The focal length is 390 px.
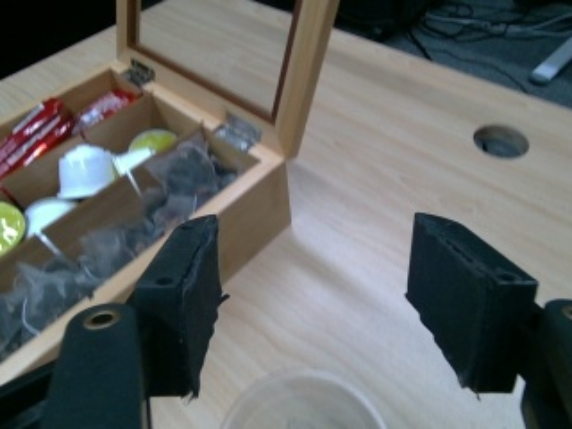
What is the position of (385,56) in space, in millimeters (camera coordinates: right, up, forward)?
(122, 195, 479)

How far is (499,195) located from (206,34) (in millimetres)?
280

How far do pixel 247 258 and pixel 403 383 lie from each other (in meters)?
0.140

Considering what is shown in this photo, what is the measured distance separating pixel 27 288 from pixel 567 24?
7.146ft

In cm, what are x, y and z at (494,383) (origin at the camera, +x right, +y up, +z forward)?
(4.0, -3.2, 7.4)

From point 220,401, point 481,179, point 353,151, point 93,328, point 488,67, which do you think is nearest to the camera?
point 93,328

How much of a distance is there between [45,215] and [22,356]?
0.114 m

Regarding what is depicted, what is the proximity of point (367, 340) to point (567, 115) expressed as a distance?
32.0 centimetres

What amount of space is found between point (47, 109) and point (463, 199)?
14.37 inches

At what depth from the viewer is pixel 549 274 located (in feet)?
0.939

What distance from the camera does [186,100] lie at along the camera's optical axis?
12.74 inches

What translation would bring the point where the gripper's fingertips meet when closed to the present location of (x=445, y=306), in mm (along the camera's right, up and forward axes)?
(26, -13, -30)

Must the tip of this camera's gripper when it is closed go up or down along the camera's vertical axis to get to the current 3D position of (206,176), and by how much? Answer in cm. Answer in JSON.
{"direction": "up", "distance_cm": 3.5}

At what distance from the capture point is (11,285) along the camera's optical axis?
0.244 metres

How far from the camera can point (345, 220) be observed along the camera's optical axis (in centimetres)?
32.9

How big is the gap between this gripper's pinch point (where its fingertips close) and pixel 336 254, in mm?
201

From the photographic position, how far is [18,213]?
0.895ft

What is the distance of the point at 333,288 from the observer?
0.291 metres

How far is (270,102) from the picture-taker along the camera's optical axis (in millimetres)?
281

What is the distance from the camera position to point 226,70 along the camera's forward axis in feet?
0.994

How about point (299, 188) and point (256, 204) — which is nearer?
point (256, 204)

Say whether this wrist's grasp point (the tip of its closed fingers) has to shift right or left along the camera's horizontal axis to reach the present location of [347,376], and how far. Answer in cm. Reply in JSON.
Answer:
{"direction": "right", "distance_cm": 3.2}

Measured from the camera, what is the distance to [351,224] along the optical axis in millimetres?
326

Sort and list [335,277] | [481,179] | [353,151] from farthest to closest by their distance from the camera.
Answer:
[353,151]
[481,179]
[335,277]

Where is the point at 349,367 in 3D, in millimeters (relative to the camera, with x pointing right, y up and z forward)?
(42, -100, 255)

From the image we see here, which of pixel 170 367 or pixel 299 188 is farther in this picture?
pixel 299 188
